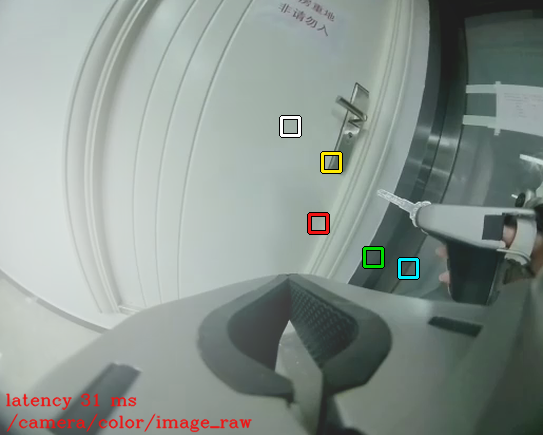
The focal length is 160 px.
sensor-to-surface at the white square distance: 42.6 centimeters
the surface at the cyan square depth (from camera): 63.3 centimeters
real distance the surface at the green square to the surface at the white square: 70.1 centimeters
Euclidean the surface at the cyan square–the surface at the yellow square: 67.8 centimeters
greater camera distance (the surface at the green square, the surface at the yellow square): the surface at the green square
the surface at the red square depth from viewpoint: 60.0 centimeters
